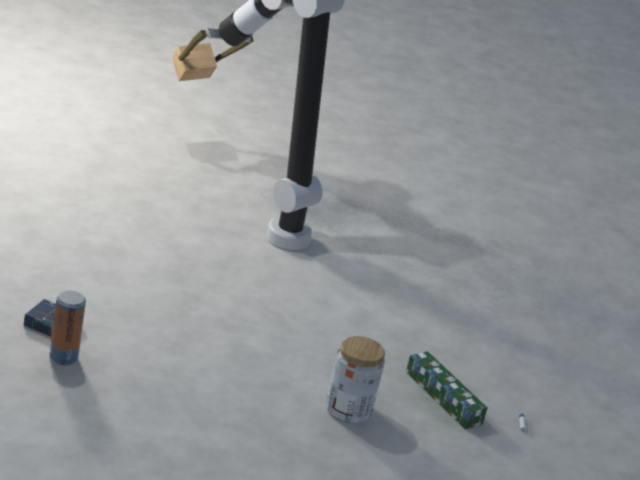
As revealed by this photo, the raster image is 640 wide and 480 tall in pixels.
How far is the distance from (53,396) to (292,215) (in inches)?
30.69

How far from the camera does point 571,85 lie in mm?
4506

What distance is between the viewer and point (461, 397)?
9.760 ft

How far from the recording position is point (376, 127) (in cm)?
402.3

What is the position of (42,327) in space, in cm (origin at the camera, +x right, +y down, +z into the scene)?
(-51.9, 16.4, 296.5)

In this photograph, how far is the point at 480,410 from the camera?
2955 millimetres

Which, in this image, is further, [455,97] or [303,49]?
[455,97]

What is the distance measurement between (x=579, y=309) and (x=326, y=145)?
807 millimetres

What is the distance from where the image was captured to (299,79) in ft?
10.708

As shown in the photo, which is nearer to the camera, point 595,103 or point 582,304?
point 582,304

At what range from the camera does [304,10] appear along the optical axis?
10.466 ft

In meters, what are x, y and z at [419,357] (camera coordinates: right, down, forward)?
(0.192, 0.227, 3.066)

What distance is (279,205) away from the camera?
11.092 ft

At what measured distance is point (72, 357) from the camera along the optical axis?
9.487 ft

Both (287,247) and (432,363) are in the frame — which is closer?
(432,363)

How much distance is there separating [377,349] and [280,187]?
607 millimetres

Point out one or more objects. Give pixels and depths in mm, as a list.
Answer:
- can (67, 327): 2852 mm
- jar (355, 379): 2856 mm

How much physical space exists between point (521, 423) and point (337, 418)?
1.181 feet
